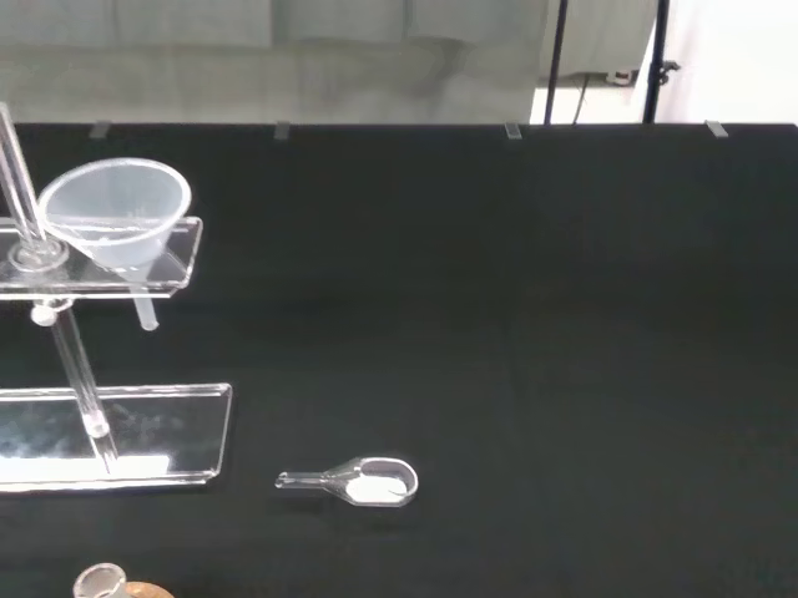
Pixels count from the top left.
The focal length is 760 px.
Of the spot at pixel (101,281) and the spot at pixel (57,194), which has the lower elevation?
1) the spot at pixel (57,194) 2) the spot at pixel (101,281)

2) the spot at pixel (101,281)

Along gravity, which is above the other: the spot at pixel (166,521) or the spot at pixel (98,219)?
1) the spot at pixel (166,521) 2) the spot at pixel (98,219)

2) the spot at pixel (98,219)

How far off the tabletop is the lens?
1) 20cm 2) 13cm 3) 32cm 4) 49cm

4) 49cm

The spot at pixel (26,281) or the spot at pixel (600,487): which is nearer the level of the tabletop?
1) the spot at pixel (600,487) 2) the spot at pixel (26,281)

1) the spot at pixel (600,487)

